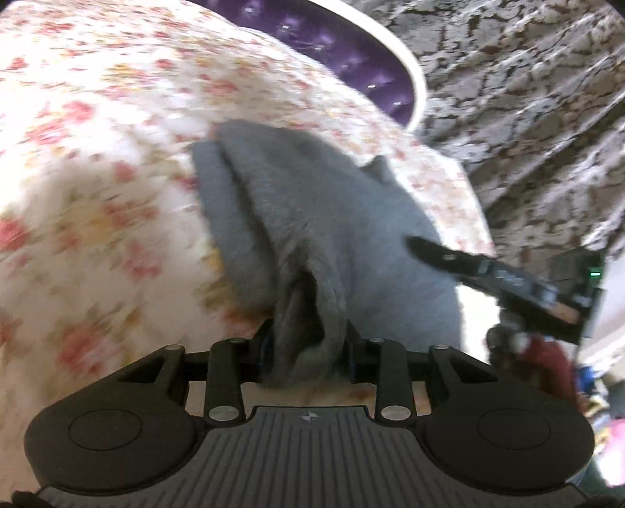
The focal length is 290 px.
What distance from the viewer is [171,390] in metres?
0.069

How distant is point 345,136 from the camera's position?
0.412m

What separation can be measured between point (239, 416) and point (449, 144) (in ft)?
3.338

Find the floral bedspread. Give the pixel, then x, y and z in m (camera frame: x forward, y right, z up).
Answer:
(98,176), at (0.138, -0.128, 0.051)

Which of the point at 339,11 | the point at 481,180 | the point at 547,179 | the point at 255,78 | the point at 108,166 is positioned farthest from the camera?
the point at 481,180

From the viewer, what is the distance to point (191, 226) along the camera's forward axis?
166 mm

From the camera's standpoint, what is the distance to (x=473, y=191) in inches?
34.29

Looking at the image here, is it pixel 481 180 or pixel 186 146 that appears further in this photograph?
pixel 481 180

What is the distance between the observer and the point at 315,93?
0.449 metres

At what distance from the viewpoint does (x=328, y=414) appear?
0.063 m

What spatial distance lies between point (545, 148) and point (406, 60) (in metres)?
0.550

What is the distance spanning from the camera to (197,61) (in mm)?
277

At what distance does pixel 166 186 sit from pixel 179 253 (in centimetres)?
5.1

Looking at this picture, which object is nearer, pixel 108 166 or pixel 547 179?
pixel 108 166

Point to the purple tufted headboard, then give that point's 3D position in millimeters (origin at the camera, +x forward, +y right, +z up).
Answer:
(352,67), at (596, 107, 476)

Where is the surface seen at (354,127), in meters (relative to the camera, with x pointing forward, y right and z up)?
(0.463, 0.078, 0.229)

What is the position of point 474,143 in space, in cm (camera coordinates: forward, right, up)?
(79.5, 54.7, 38.7)

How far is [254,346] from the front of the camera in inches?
4.07

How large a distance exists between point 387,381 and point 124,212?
0.516 ft

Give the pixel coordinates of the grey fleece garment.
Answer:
[313, 219]
